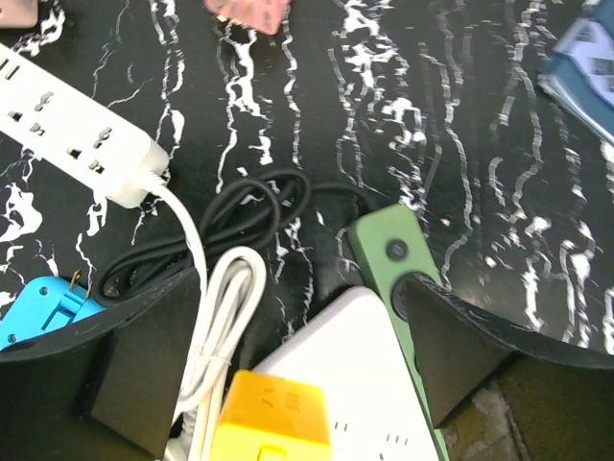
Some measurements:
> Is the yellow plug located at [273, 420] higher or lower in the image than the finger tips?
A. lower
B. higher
A. lower
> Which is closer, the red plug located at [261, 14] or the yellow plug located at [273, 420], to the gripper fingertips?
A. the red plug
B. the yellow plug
B. the yellow plug
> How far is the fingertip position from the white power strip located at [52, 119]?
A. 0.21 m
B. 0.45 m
A. 0.21 m
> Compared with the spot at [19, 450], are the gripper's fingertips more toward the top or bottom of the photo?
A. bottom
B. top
B. top
